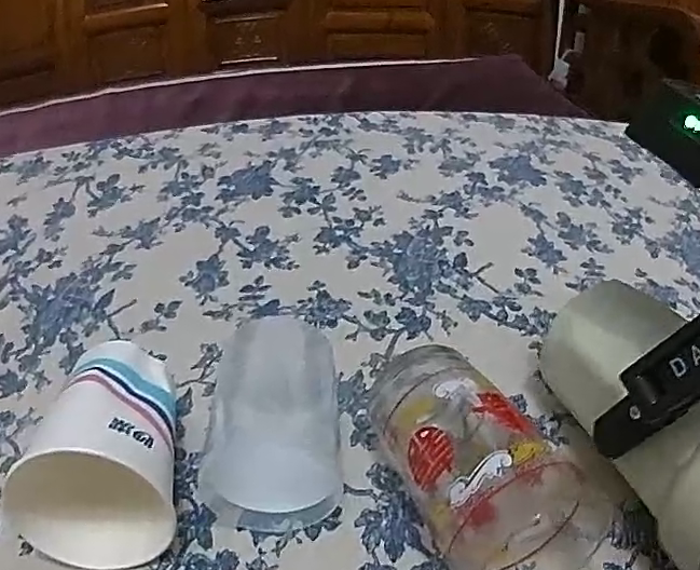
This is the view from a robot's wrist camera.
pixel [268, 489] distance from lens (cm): 26.3
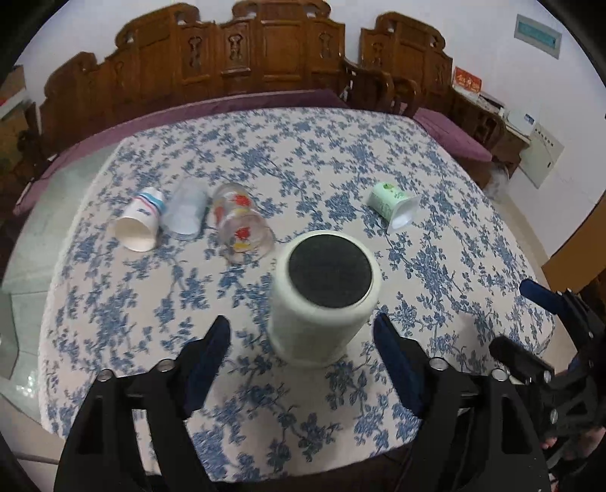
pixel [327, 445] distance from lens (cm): 18.0
